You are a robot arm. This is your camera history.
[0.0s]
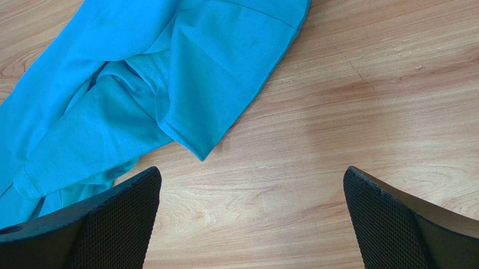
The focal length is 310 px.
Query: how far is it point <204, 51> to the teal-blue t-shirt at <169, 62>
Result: 3.8 cm
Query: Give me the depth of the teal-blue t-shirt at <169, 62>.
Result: 28.0 cm
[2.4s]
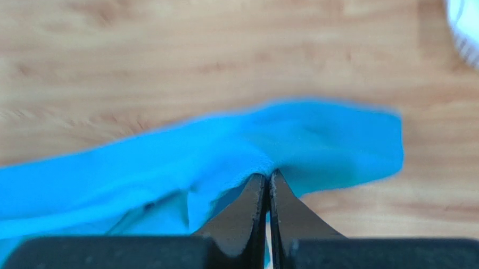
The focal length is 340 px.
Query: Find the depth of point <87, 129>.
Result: 52.2 cm
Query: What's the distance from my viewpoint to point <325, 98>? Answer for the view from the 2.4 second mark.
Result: 42.6 cm
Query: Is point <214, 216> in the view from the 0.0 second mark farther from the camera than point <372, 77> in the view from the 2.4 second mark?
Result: nope
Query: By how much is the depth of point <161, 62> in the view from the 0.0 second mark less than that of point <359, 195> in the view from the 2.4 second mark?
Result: 10.2 cm
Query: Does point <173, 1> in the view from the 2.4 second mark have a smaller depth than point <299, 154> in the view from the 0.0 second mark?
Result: nope
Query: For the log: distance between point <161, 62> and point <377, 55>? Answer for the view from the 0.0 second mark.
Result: 18.6 cm
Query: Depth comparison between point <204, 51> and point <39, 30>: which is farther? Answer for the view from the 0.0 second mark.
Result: point <39, 30>
